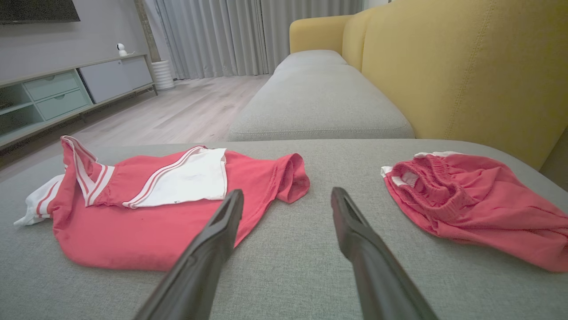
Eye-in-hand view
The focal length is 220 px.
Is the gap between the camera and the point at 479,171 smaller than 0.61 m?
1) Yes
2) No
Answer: 1) Yes
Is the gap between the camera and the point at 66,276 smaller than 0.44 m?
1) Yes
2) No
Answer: 1) Yes
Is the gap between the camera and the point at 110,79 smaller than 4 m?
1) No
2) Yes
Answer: 2) Yes
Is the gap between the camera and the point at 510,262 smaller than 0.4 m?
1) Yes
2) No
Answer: 1) Yes
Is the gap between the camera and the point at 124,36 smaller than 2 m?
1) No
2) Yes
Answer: 1) No
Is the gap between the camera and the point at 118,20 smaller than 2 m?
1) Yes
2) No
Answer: 2) No
